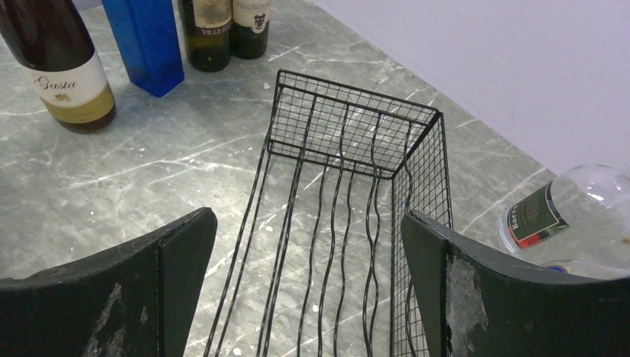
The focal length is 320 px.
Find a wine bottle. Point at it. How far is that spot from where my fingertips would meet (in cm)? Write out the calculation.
Where the fingertips would meet: at (308, 217), depth ~ 14.9 cm
Wine bottle: at (213, 16), depth ~ 45.4 cm
Ahead = object depth - fingertip depth = 45.4 - 14.9 = 30.5 cm
Right of the fingertips ~ -14.6 cm
Down from the fingertips ~ -24.5 cm
Total distance = sqrt(ahead**2 + right**2 + down**2) = sqrt(30.5**2 + (-14.6)**2 + (-24.5)**2) = 41.8 cm
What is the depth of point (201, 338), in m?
0.333
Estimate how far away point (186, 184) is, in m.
0.421
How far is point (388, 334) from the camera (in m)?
0.375
